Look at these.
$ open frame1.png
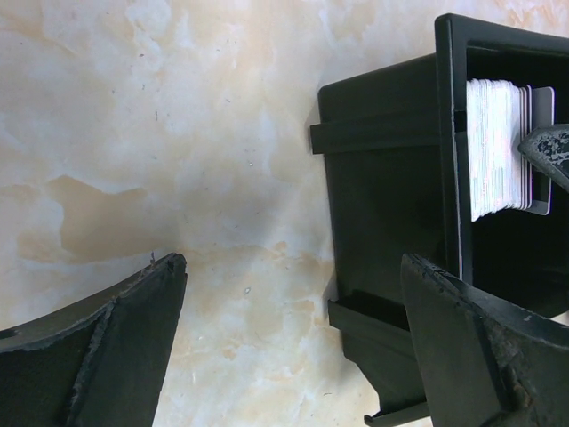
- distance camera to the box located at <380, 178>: 164 millimeters
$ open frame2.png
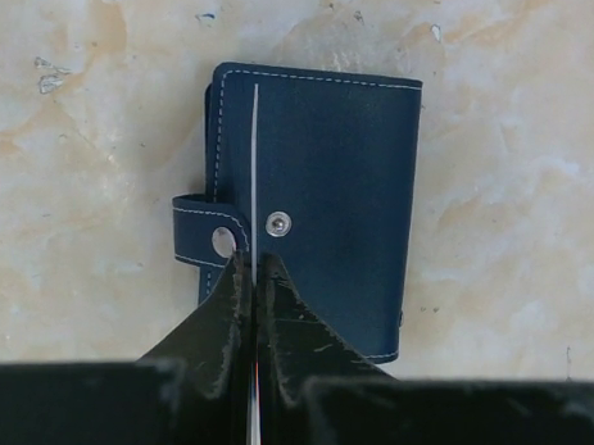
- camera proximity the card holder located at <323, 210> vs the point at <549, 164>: The card holder located at <323, 210>
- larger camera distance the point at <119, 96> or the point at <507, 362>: The point at <507, 362>
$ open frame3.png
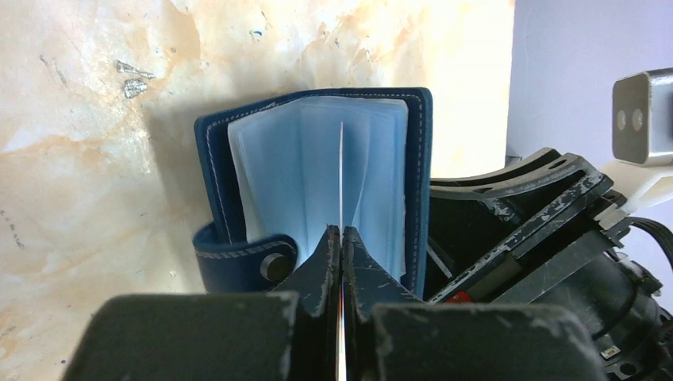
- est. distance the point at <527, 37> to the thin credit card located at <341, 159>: 456 millimeters
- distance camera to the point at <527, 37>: 466 millimeters
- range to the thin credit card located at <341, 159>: 142 millimeters
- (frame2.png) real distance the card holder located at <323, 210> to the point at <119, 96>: 81 millimeters
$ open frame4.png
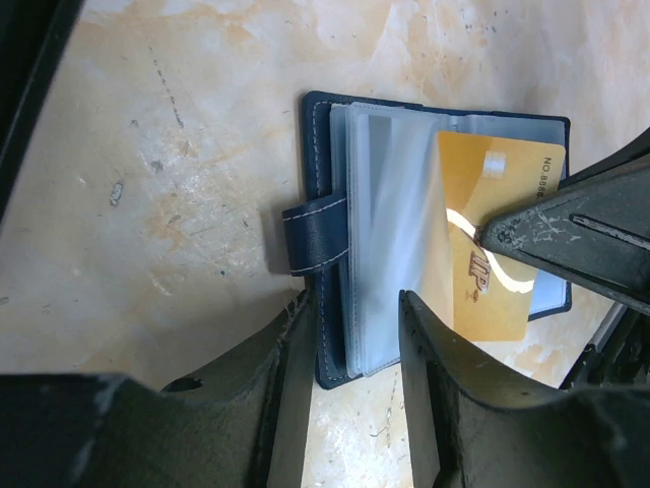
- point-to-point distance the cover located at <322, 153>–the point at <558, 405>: 122 millimeters
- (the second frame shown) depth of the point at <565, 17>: 214 millimeters
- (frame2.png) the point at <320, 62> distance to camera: 198 millimeters
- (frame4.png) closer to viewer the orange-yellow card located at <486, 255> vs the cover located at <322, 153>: The cover
